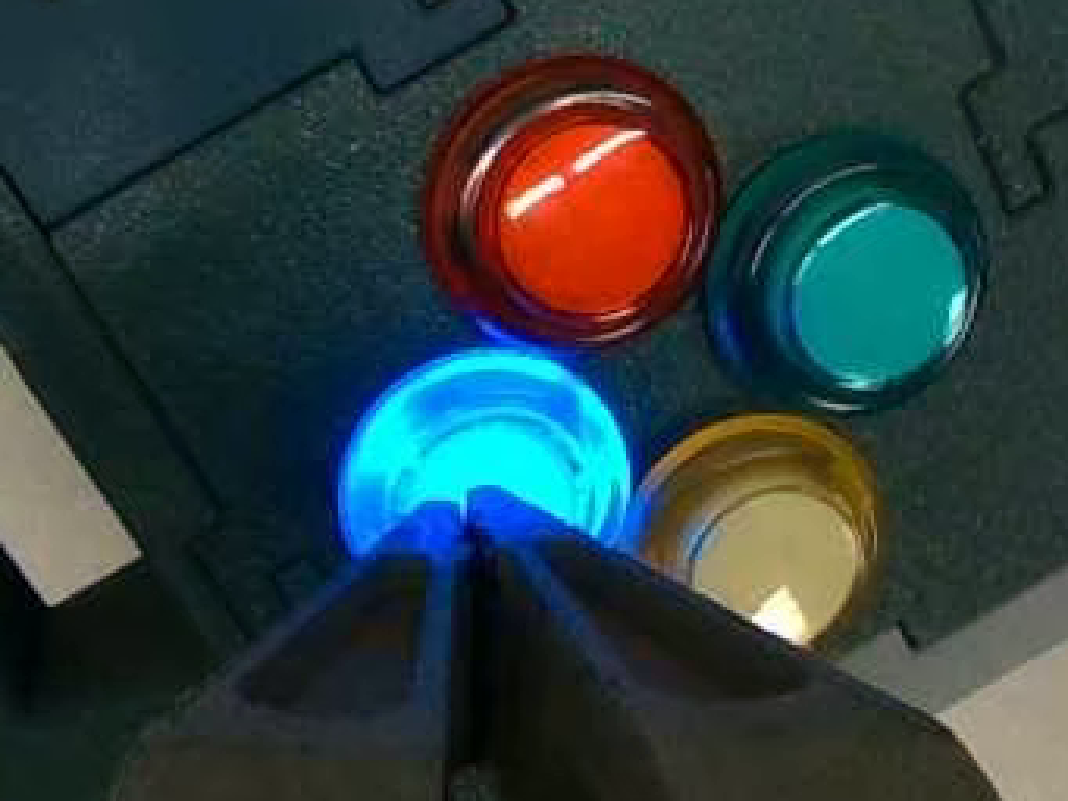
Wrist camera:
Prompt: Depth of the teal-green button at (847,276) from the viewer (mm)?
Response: 146 mm from the camera.

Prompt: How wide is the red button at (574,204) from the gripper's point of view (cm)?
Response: 3.2 cm

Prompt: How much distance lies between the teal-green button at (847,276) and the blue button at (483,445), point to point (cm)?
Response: 4.3 cm or so.

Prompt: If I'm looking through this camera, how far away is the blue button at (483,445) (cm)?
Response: Estimated at 14.6 cm.

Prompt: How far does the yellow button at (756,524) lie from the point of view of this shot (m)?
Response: Roughly 0.154 m from the viewpoint.

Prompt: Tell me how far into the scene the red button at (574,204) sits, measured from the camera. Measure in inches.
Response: Around 5.5 in.

